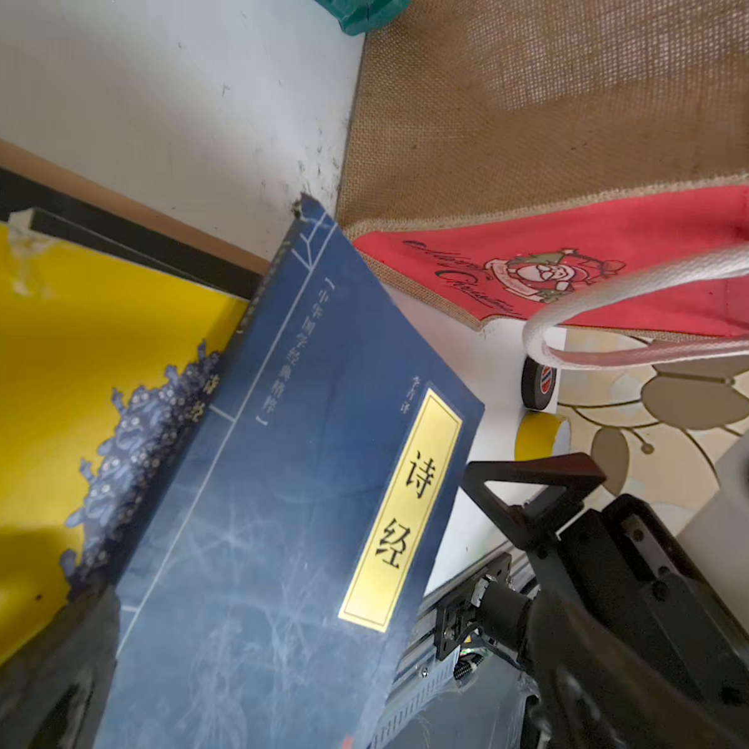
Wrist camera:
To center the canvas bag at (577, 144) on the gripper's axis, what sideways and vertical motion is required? Right: 132 millimeters / up: 90 millimeters
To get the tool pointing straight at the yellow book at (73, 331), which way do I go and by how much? Left: 54 millimeters / up: 55 millimeters
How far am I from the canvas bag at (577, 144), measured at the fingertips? 241 millimeters
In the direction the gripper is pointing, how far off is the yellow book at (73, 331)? 22 millimeters
